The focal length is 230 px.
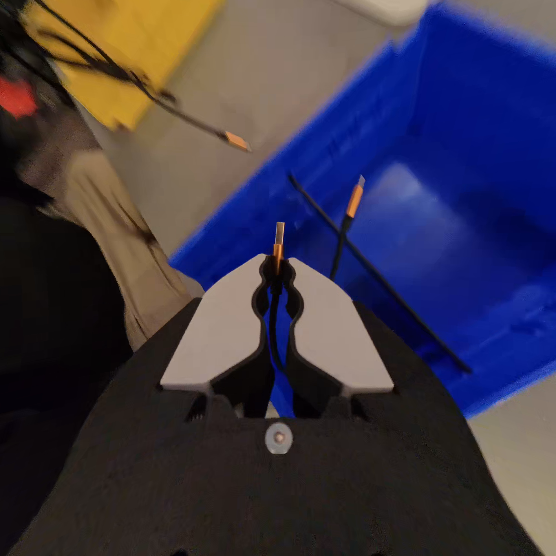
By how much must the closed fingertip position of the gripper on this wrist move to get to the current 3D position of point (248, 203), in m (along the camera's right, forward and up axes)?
(-0.027, 0.067, 0.057)

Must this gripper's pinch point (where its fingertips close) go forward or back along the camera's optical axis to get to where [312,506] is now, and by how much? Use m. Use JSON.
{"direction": "back", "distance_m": 0.103}

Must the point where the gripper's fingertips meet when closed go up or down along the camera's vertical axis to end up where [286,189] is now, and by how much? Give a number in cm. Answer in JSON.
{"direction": "up", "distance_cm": 7.4}

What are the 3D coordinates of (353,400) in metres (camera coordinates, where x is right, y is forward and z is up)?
(0.020, 0.061, -0.032)

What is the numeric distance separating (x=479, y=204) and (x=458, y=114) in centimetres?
8.0

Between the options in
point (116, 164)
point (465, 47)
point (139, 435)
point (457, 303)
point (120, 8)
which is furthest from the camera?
point (116, 164)

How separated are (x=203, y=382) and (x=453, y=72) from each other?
26.2 centimetres

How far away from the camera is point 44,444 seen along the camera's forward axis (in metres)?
0.24

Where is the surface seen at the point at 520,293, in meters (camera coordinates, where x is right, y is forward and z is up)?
(0.204, 0.197, -0.013)

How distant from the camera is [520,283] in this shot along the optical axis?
20.0cm

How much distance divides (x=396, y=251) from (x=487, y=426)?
17.1 cm

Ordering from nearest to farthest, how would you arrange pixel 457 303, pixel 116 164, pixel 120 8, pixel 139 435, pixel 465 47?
pixel 139 435 → pixel 465 47 → pixel 457 303 → pixel 120 8 → pixel 116 164

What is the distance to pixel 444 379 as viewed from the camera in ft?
0.53

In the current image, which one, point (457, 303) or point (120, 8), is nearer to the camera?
point (457, 303)

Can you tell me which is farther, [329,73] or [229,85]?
[229,85]

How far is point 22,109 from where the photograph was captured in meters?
2.04

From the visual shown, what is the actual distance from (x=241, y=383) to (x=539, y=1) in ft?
1.35

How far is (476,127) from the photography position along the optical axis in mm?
188

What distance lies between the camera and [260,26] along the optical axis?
1.111 feet

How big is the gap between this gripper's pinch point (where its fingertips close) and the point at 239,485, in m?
0.11

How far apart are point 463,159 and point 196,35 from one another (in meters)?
0.45

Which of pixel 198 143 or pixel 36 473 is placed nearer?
pixel 36 473

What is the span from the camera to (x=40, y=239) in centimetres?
35.0

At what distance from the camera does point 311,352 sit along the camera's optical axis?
0.238ft

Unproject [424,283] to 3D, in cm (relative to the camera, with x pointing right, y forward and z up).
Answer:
(14.3, 22.6, -0.5)

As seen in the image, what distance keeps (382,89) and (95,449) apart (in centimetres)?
26.4

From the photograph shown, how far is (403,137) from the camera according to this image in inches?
9.75
